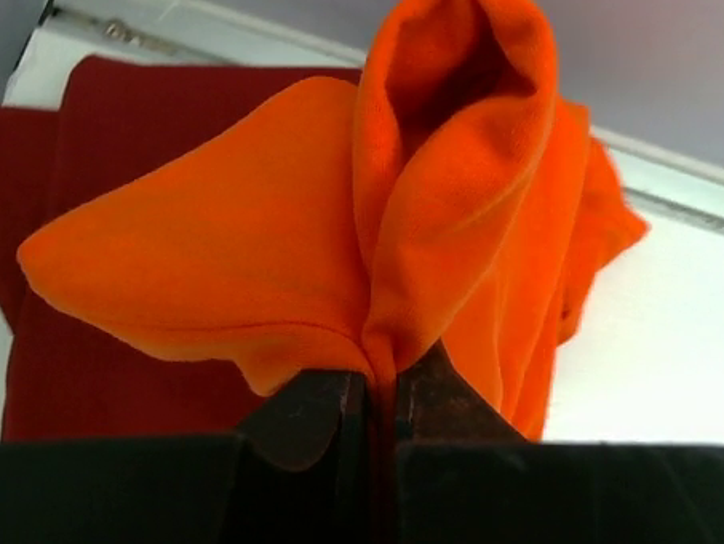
Going straight from the orange t-shirt at (x=448, y=183) to the dark red t-shirt at (x=114, y=151) covers 222 mm.
In this image, the depth of the dark red t-shirt at (x=114, y=151) is roughly 285 mm.
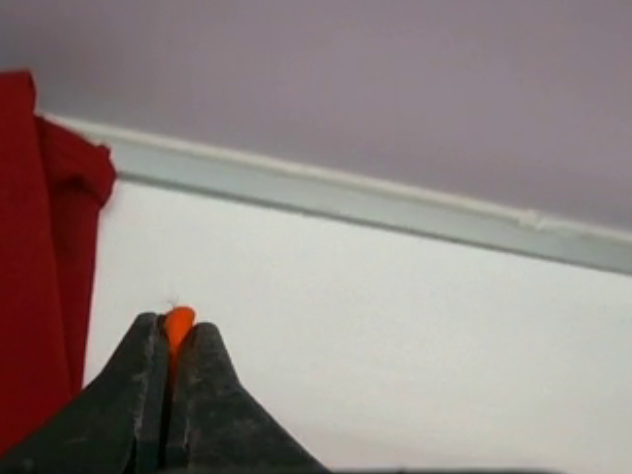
Going straight from the spot at (x=358, y=346) to the spot at (x=419, y=117) covers 137 mm.
In this image, the depth of the spot at (x=358, y=346) is roughly 447 mm.
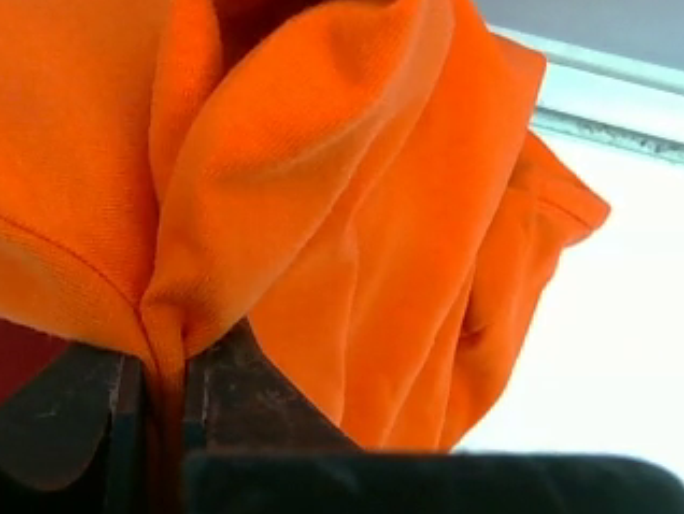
Going straight from the spot at (x=642, y=78) to the spot at (x=599, y=401) covers 129 mm.
In this image, the depth of the spot at (x=250, y=218) is roughly 105 mm.
